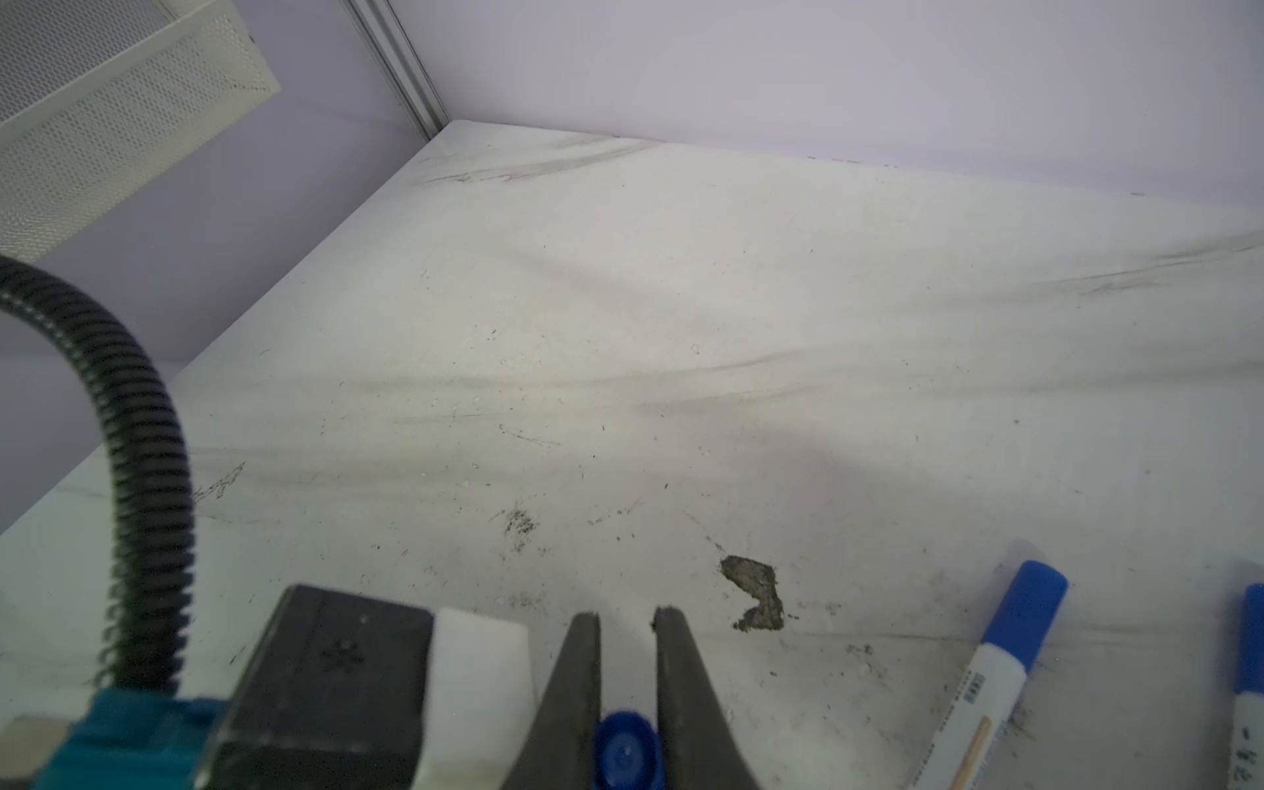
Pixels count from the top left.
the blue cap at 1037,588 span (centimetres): 3.3
